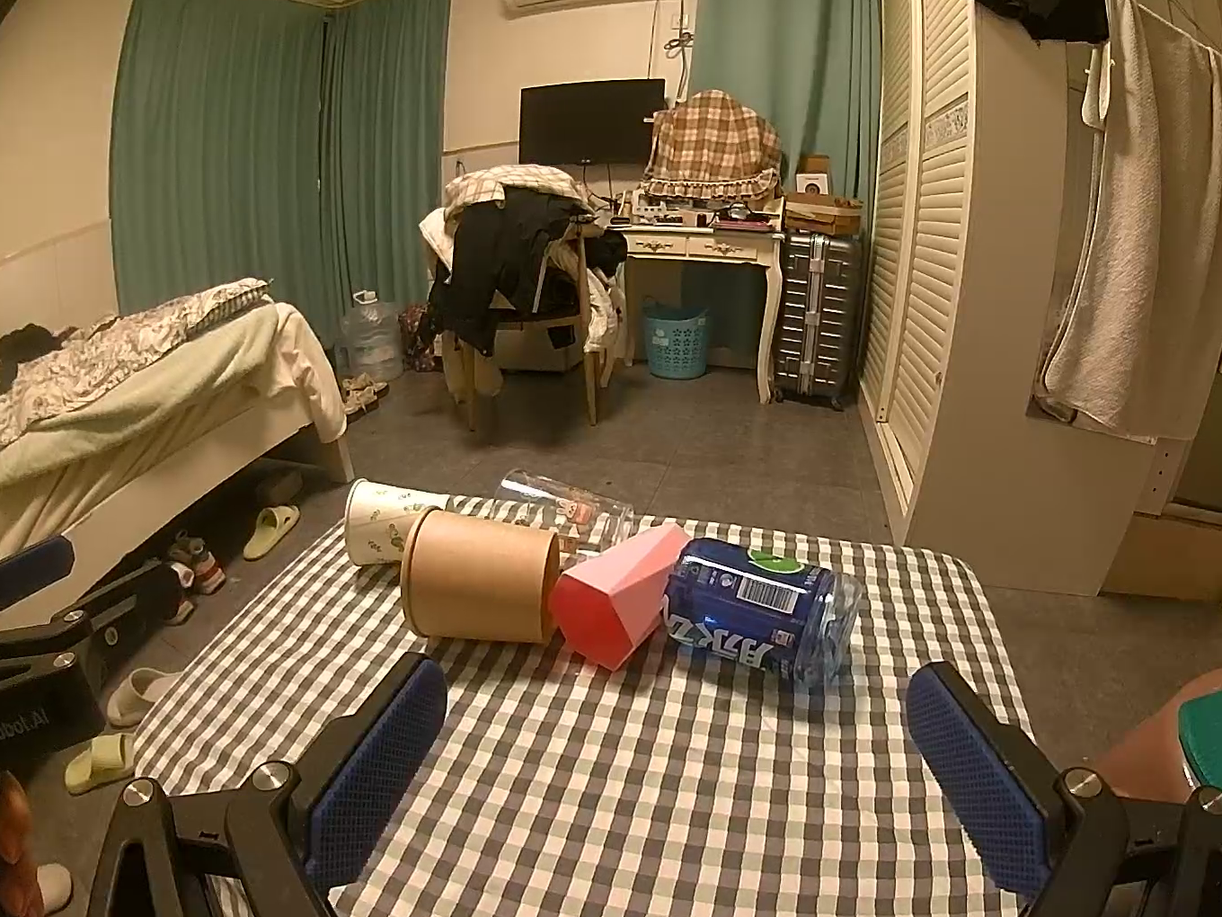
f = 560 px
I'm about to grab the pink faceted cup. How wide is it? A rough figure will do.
57 mm

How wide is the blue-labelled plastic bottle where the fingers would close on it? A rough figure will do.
68 mm

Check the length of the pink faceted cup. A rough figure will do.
109 mm

